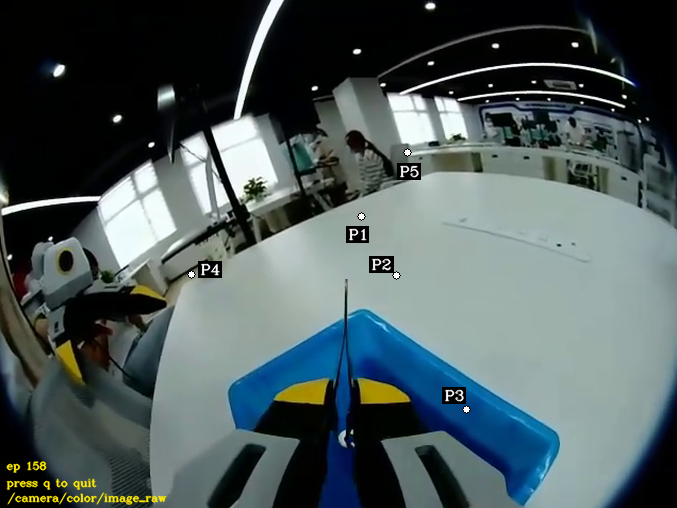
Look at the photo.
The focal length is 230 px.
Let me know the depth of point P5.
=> roughly 1.92 m
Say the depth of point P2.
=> roughly 0.30 m
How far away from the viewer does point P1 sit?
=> roughly 0.59 m
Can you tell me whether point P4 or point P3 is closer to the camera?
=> point P3
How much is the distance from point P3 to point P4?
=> roughly 4.23 m
